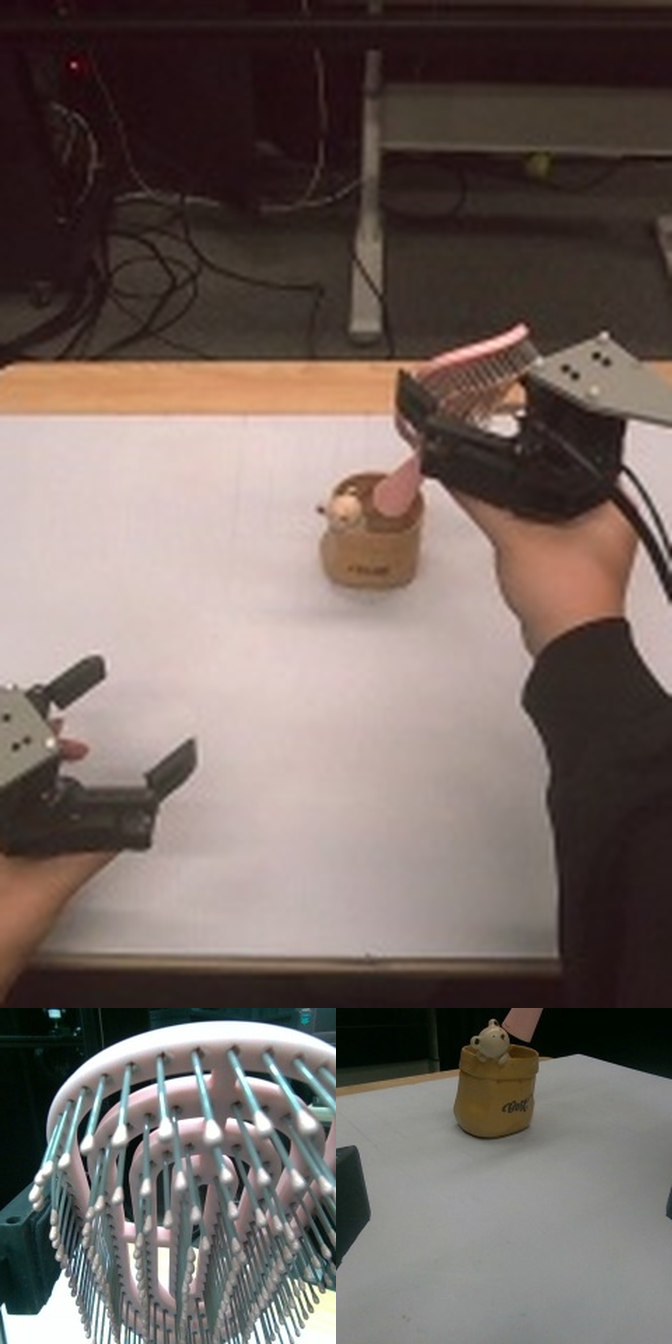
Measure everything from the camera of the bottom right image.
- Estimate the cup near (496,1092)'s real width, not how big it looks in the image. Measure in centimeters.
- About 7.3 centimeters
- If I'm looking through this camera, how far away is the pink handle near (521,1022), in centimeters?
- About 25.6 centimeters
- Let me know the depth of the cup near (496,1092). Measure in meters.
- About 0.279 meters
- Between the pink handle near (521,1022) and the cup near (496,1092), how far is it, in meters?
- About 0.062 meters
